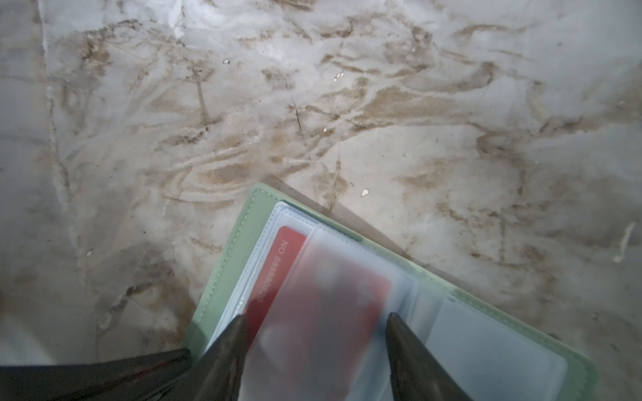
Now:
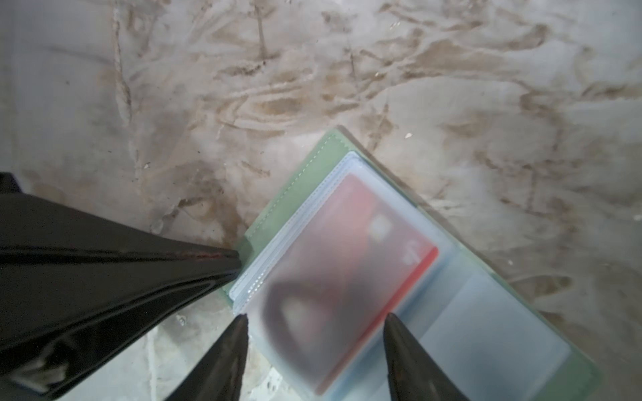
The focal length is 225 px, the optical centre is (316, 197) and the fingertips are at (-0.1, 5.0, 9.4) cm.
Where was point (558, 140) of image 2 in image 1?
[522, 182]
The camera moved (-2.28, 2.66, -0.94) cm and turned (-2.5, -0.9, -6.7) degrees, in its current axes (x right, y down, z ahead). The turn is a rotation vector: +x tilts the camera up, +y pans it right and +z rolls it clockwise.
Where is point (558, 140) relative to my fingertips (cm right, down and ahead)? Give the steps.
Same point in image 1: (522, 182)
Lens distortion: small
Corrected for the turn = (522, 182) rotated by (2.5, 0.9, 6.7) degrees = (530, 197)
Shift in y = 197 - 140 = 57 px
Pixels from centre = 197 - 197 = 0 px
Depth = (focal length · move down - pixels from centre · move ahead) / shift = (225 · 2.66 - 0 · (-0.94)) / 57 = (598.5 - 0) / 57 = 598.5 / 57 = 10.5 cm
Right of the camera ≈ 11.3 cm
Down from the camera ≈ -2.5 cm
Offset = (right, down, depth) - fingertips = (11.3, -2.5, 10.5) - (-0.1, 5.0, 9.4) = (11.4, -7.5, 1.1) cm
Between the fingers? no
